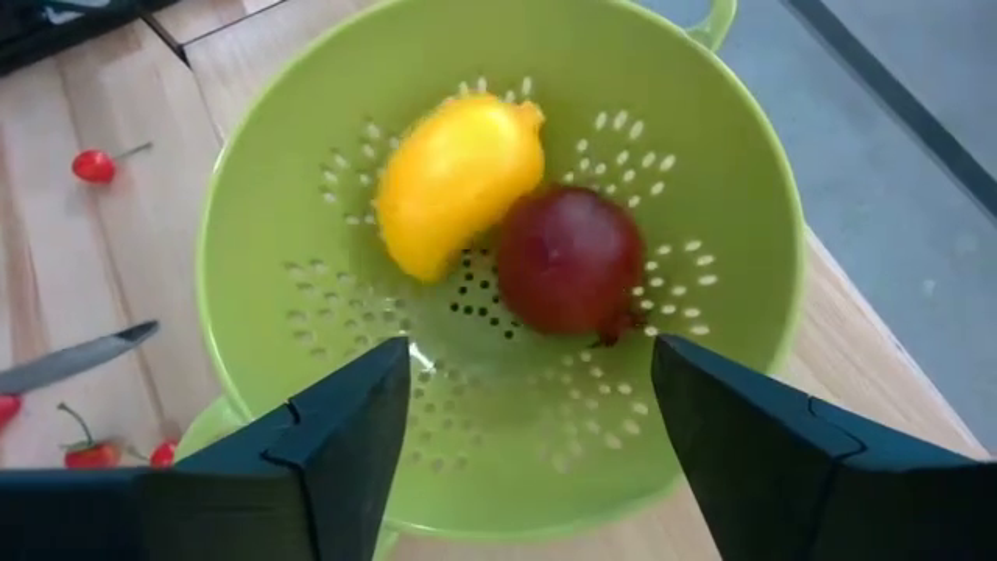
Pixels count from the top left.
**Lateral shift needed to align the end effector with the yellow fruit near 454,176?**
Left 0.024m.

**Lateral offset, tool tip to the dark red round fruit near 569,261?**
Right 0.010m.

**How far forward is the dark red round fruit near 569,261, measured from the fingertips along where the gripper points?**
0.041m.

**Along the gripper's pointing direction, how far is the fingertip plane from the yellow fruit near 454,176?**
0.063m.

